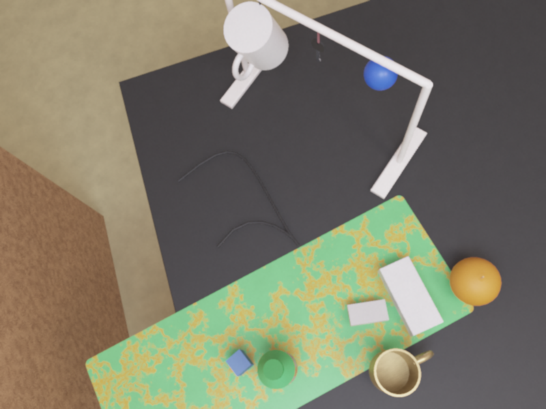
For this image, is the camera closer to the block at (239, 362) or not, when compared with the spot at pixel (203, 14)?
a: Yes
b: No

a

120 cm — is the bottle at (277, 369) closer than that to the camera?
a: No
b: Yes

b

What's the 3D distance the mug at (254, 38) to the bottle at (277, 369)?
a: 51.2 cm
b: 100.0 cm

a

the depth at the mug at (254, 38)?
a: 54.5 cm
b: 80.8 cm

b

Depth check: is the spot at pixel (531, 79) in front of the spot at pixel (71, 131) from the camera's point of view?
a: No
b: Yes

b

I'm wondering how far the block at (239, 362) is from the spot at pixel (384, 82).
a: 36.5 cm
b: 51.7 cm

b

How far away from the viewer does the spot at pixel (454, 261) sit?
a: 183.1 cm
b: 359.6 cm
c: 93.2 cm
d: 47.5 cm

c

